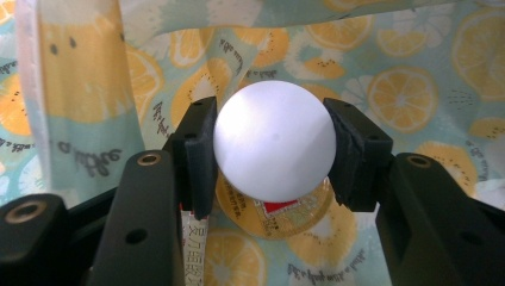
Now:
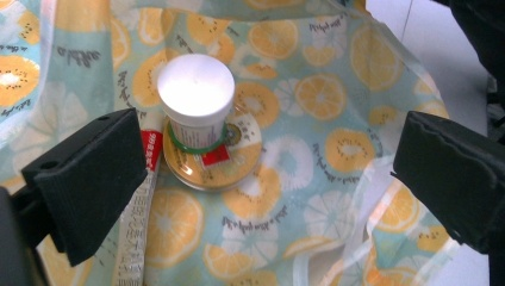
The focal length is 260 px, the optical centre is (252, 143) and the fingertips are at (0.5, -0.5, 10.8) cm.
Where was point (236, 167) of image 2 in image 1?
[306, 212]
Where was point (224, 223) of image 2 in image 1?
[290, 272]
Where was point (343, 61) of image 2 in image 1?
[439, 52]
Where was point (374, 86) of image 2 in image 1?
[491, 94]
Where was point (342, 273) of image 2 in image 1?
out of view
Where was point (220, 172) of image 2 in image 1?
[288, 220]
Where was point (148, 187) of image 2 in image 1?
[201, 240]
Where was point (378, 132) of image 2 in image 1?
[482, 148]
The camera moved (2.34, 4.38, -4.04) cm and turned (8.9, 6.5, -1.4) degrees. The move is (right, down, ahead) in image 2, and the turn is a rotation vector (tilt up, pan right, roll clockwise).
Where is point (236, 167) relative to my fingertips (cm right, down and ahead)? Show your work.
In image 1: (306, 212)
Lens distortion: small
With the camera's turn undone = (306, 212) rotated by (-8.9, -6.5, 1.4) degrees = (276, 257)
Parallax in y = 257 - 167 = 90 px
Pixels from centre = 257 - 143 = 114 px
Depth = (focal length * move down - pixels from centre * move ahead) / parallax = (260 * 4.38 - 114 * (-4.04)) / 90 = (1138.8 - (-460.56)) / 90 = 1599.36 / 90 = 17.8 cm
Right of the camera = (x - centre x) * depth / focal length = (236 - 252) * 17.8 / 260 = -1.1 cm
Down from the camera = (y - centre y) * depth / focal length = (167 - 143) * 17.8 / 260 = 1.6 cm
From the fingertips = (right, down, depth) - fingertips = (-1.1, 1.6, 17.8) - (0.5, -0.5, 10.8) = (-1.6, 2.1, 7.0) cm
Between the fingers? no
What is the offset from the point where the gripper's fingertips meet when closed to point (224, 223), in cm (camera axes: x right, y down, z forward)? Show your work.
In image 1: (290, 272)
Lens distortion: small
With the camera's turn undone = (290, 272) rotated by (-8.9, -6.5, 1.4) degrees = (258, 326)
Parallax in y = 326 - 223 = 103 px
Pixels from centre = 326 - 143 = 183 px
Depth = (focal length * move down - pixels from centre * move ahead) / parallax = (260 * 4.38 - 183 * (-4.04)) / 103 = (1138.8 - (-739.32)) / 103 = 1878.12 / 103 = 18.2 cm
Right of the camera = (x - centre x) * depth / focal length = (224 - 252) * 18.2 / 260 = -2.0 cm
Down from the camera = (y - centre y) * depth / focal length = (223 - 143) * 18.2 / 260 = 5.6 cm
From the fingertips = (right, down, depth) - fingertips = (-2.0, 5.6, 18.2) - (0.5, -0.5, 10.8) = (-2.5, 6.1, 7.4) cm
Between the fingers? no
